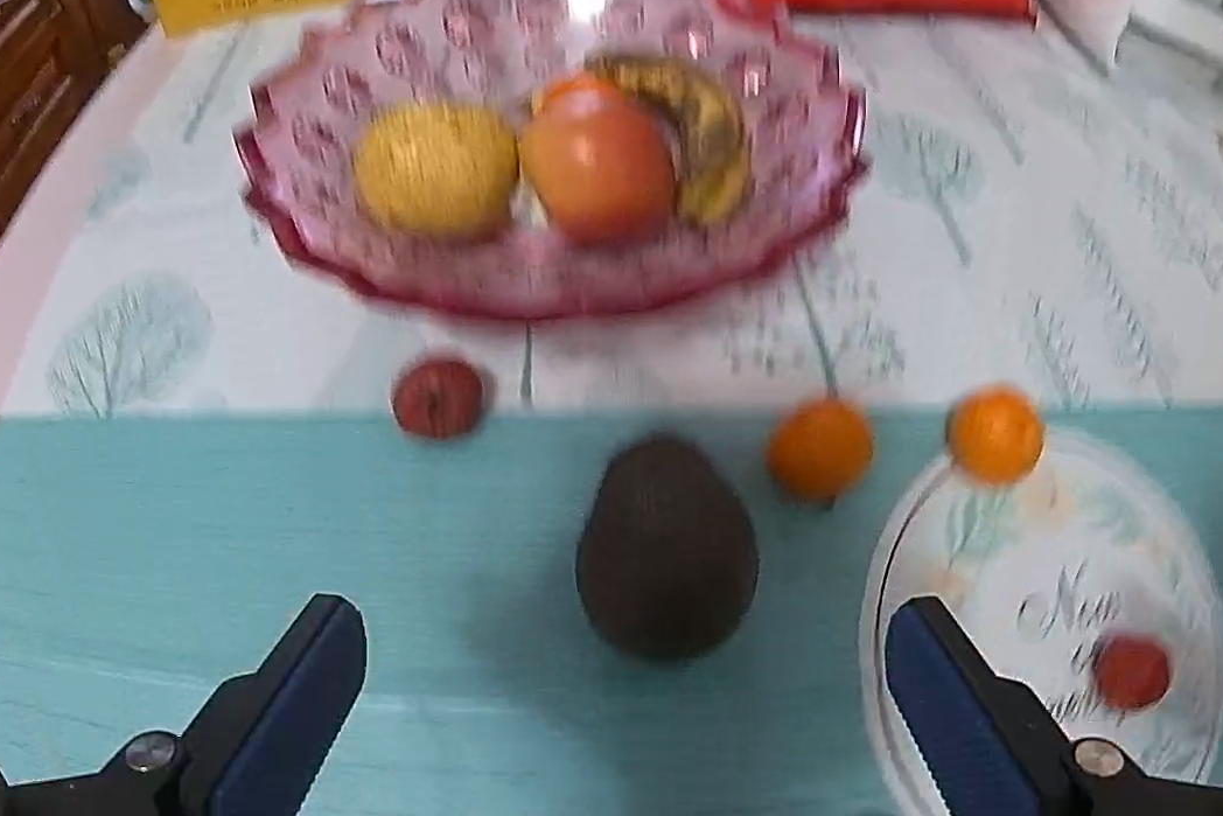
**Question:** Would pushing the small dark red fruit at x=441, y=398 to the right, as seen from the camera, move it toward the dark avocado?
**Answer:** yes

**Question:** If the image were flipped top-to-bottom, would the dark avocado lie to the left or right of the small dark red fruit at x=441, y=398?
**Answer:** right

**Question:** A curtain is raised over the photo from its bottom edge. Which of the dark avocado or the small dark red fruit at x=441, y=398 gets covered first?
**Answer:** the dark avocado

